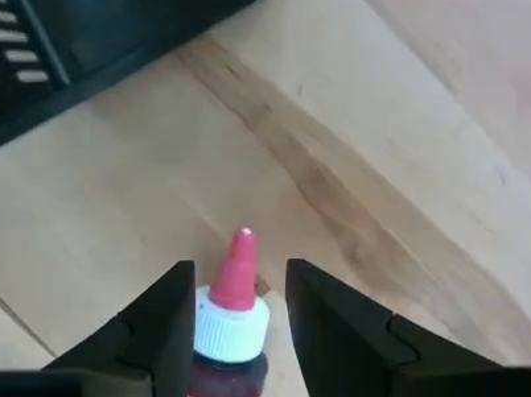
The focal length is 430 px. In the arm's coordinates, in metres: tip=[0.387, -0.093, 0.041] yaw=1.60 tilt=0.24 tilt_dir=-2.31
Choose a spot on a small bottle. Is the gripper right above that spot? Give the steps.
Small bottle: pixel (233, 313)
Where the gripper would land: (262, 237)
Gap right in the picture: about -0.008 m
Gap up in the picture: about -0.020 m
Picture right, in the arm's axes = (cos(yaw), sin(yaw)) = (cos(1.60), sin(1.60)) = (-0.029, 1.000)
Picture up, in the arm's axes = (-sin(yaw), cos(yaw)) = (-1.000, -0.029)
Move = gap right * picture right + gap up * picture up = -0.008 * (-0.029, 1.000) + (-0.020) * (-1.000, -0.029) = (0.020, -0.007) m
New position = tip + move = (0.387, -0.093) + (0.020, -0.007) = (0.407, -0.100) m
Length of the move = sqrt(0.020^2 + (-0.007)^2) = 0.021 m
Lined up (within 0.02 m)? 0.021 >= 0.02, so no
